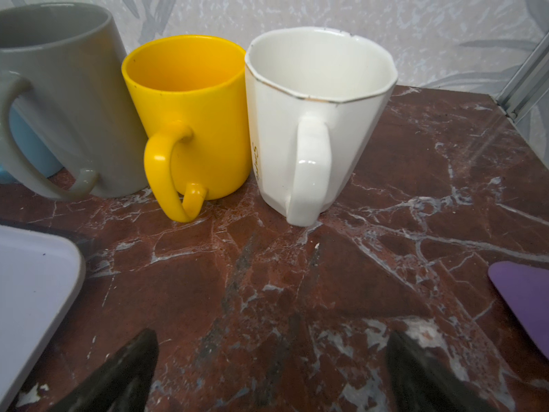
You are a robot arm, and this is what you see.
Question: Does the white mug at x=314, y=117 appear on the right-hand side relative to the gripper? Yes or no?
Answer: Yes.

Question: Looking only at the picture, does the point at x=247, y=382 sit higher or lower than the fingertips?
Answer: The point at x=247, y=382 is lower in the picture.

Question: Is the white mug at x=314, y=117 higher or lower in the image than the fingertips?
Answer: In the image, the white mug at x=314, y=117 appears higher than the fingertips.

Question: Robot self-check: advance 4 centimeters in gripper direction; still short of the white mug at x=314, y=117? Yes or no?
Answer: Yes.

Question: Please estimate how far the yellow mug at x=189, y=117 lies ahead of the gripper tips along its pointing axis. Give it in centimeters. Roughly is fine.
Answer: 8 centimeters along the approach axis.

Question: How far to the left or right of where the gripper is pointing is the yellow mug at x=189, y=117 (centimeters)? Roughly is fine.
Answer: About 4 centimeters left, I think.

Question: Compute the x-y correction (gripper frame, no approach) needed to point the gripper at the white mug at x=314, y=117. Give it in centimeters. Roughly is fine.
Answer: Shift 2 centimeters right and 7 centimeters up.

